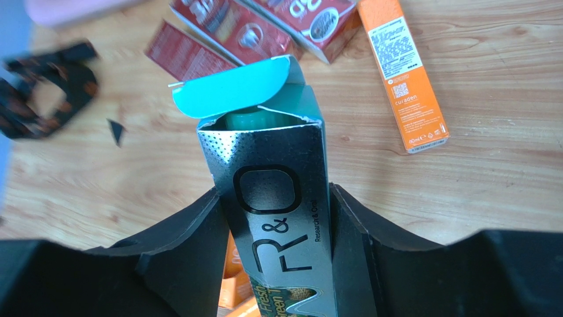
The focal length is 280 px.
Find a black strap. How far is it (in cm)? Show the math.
Location: (55, 66)
Endpoints: (39, 55), (57, 129)
Size in pixels = √((57 - 39)² + (129 - 55)²) = 76 px
Real size ≈ 13.2 cm
Distance = focal length × real size / size in pixels = 280 × 13.2 / 76 = 48.6 cm
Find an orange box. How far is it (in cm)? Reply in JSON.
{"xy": [425, 133], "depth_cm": 24.8}
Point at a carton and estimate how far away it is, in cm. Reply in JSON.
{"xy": [261, 127], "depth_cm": 10.7}
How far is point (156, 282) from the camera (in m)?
0.063
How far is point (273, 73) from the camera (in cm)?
10.0
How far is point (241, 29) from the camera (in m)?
0.338
